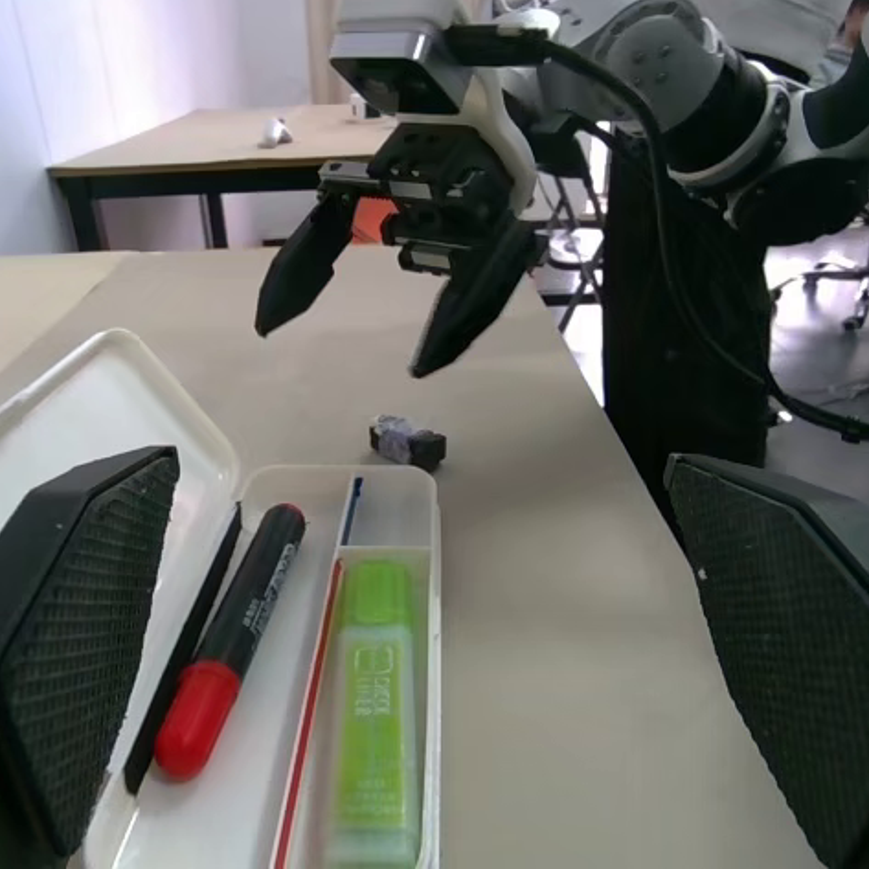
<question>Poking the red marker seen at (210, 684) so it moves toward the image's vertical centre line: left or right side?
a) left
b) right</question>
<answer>a</answer>
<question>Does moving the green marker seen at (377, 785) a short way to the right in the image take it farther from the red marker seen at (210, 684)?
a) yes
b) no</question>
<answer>a</answer>
